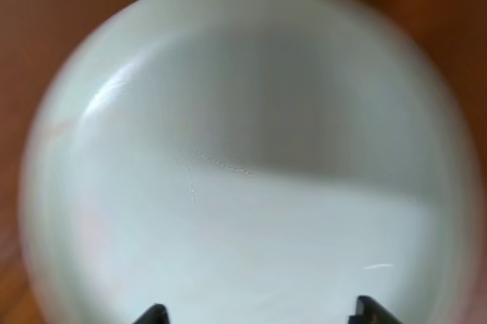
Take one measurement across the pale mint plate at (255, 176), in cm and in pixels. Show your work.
True size ≈ 21.6 cm
Edges: (21, 191), (480, 191)
Size in the image = 480 − 21 = 459 px
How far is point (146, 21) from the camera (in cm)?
17.3
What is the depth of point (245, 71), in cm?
17.3
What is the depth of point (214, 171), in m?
0.178
